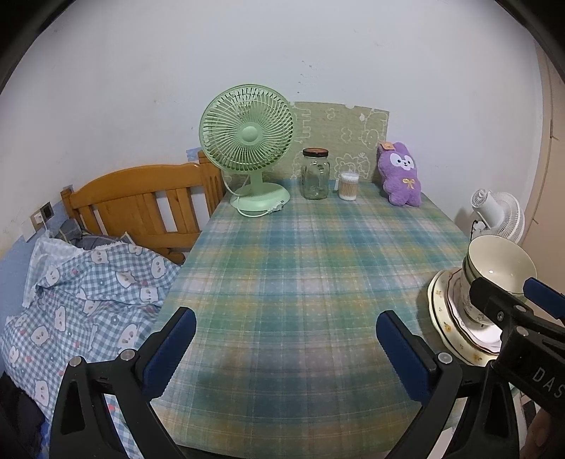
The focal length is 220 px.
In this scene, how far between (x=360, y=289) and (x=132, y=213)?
0.893 m

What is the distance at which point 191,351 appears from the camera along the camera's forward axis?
24.4 cm

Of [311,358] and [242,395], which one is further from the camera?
[311,358]

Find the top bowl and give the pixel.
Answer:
(501, 265)

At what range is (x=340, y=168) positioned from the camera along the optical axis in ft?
2.239

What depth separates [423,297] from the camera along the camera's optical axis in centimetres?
30.4

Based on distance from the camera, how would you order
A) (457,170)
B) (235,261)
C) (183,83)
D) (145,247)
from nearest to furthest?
(235,261) < (183,83) < (457,170) < (145,247)

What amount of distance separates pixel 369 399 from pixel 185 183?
772 millimetres

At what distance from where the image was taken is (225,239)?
455 mm

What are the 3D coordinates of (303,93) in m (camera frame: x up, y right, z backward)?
(0.462, 0.057, -0.538)

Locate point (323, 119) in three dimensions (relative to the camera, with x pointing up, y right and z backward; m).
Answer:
(0.395, 0.120, -0.586)

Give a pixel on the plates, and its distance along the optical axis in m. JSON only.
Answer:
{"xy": [441, 311], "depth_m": 0.233}

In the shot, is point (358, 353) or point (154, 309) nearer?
point (358, 353)

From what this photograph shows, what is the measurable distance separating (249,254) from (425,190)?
2.373 feet

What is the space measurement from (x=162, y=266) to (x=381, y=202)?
79.1cm

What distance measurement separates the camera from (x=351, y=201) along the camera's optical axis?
600 mm

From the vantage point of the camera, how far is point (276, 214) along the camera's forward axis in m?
0.541

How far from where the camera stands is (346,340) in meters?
0.260

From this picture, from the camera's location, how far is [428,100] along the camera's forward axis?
49.9 centimetres
